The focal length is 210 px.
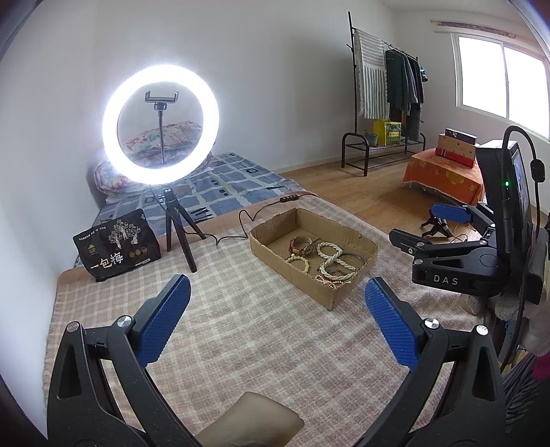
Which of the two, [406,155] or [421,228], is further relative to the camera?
[406,155]

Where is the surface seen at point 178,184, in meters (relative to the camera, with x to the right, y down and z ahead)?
(-0.529, -0.175, 1.062)

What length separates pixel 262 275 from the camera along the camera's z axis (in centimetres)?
44.5

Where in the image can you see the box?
(329, 292)

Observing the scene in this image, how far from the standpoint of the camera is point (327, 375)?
24.3 centimetres

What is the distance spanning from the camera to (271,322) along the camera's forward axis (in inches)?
13.34

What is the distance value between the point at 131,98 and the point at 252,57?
1535 millimetres

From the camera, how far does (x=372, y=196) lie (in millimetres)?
1466

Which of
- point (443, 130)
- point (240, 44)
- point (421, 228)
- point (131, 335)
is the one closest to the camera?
point (131, 335)

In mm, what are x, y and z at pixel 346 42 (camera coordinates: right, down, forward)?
(787, -1938, 1663)

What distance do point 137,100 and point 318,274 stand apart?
1.600 metres

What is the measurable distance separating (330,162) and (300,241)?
1.900m

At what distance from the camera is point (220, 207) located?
781mm

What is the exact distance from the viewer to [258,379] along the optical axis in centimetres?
24.7

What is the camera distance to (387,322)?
0.275ft

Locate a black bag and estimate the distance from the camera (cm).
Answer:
[116, 248], 43.3 cm

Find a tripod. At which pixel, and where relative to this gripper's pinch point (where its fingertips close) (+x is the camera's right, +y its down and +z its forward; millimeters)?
(159, 124), offset (-238, -225, 227)

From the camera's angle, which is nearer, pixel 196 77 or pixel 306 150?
pixel 196 77

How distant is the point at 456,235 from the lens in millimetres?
964

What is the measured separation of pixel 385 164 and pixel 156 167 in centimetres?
234.0
